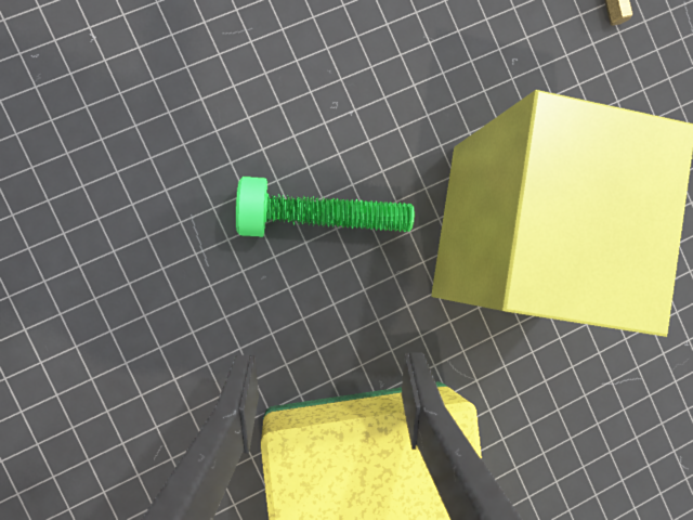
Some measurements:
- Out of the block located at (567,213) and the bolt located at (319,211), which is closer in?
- the block
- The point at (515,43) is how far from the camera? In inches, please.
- about 7.4in
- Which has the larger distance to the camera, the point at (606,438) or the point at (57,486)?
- the point at (606,438)
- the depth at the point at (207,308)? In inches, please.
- about 6.8in
